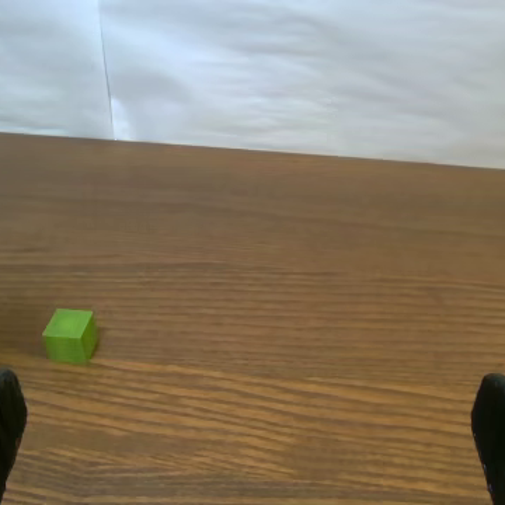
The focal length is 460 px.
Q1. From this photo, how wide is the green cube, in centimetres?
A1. 3.7

